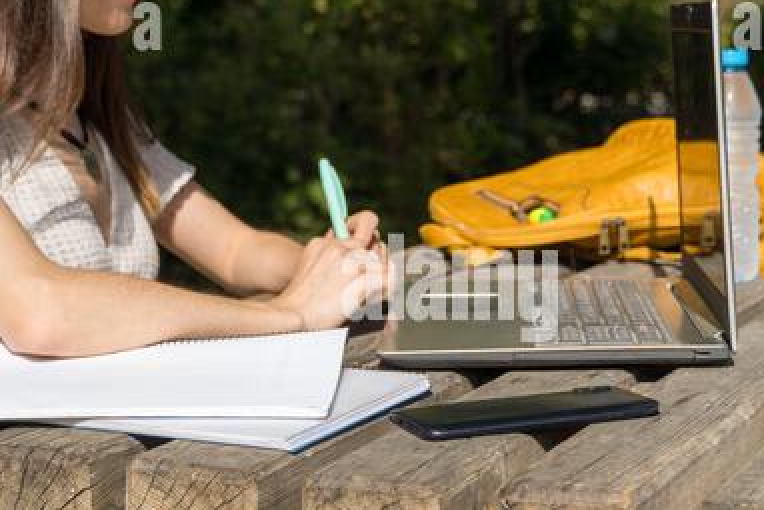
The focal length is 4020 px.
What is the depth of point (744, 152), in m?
2.97
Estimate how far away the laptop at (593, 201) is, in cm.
257.7
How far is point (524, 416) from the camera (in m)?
2.34
